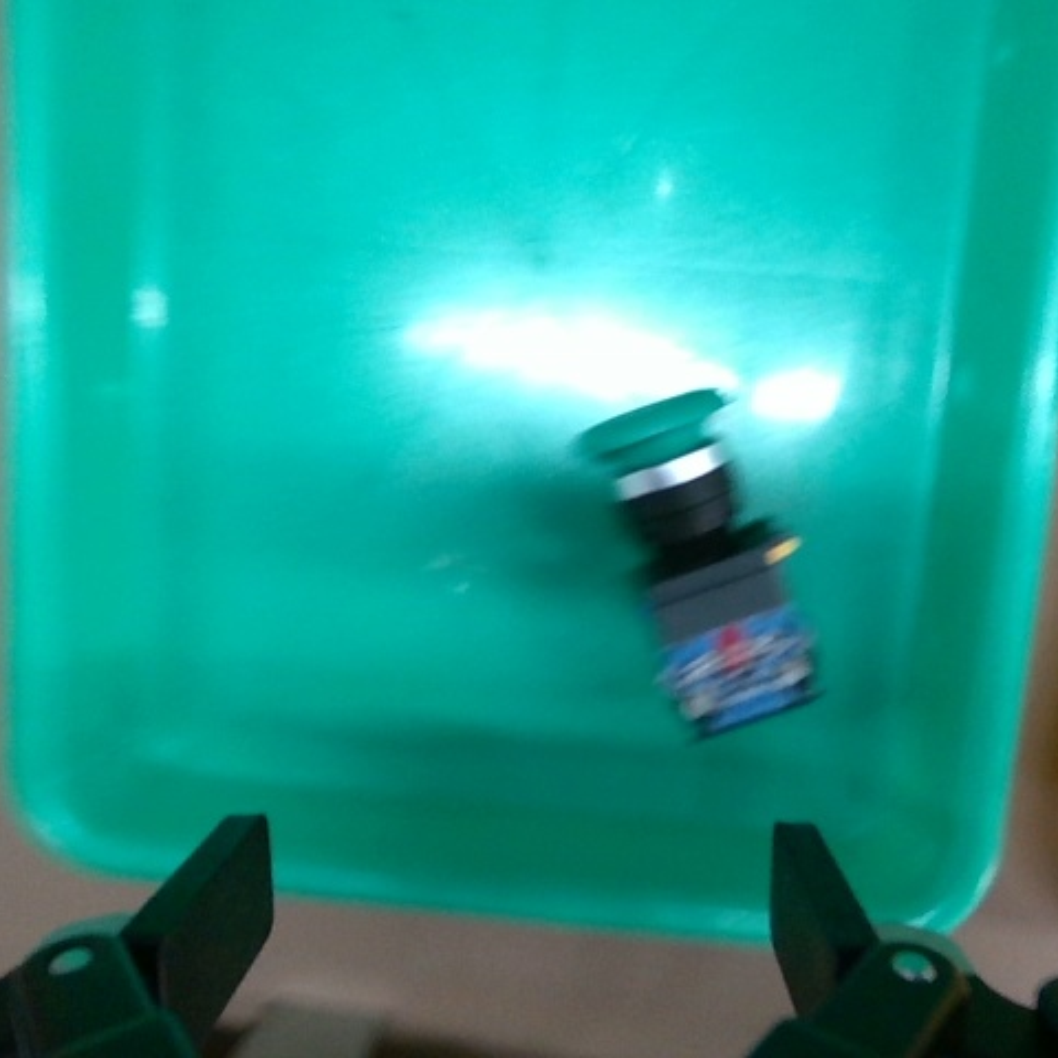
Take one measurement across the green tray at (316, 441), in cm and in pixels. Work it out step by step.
Physical span ~ 24.9 cm
Edges: (5, 472), (1052, 472)
Span in pixels = 1052 - 5 = 1047 px
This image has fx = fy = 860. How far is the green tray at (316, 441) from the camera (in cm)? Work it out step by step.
Distance from the camera = focal length * physical span / span in pixels = 860 * 24.9 / 1047 = 20.5 cm
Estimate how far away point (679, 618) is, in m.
0.199
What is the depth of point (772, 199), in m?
0.213
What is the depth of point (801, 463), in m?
0.221
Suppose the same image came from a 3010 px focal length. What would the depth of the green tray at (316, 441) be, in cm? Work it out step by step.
Distance from the camera = focal length * physical span / span in pixels = 3010 * 24.9 / 1047 = 71.6 cm
